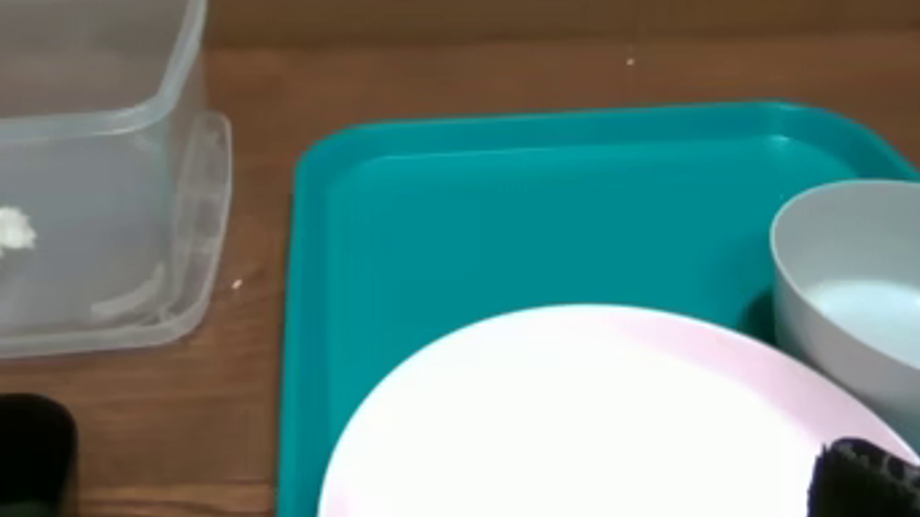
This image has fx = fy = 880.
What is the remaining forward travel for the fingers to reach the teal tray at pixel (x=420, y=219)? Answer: Approx. 296 millimeters
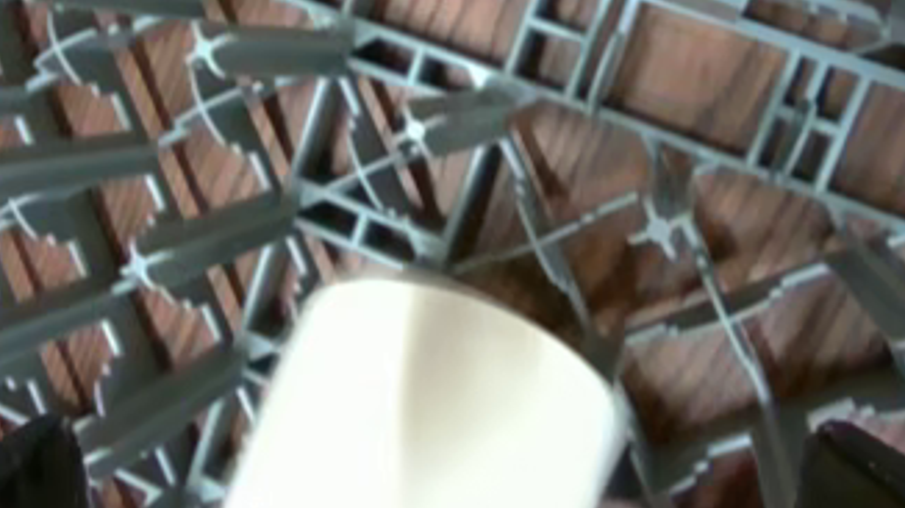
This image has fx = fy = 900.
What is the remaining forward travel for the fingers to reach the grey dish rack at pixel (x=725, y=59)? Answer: Approx. 165 millimeters
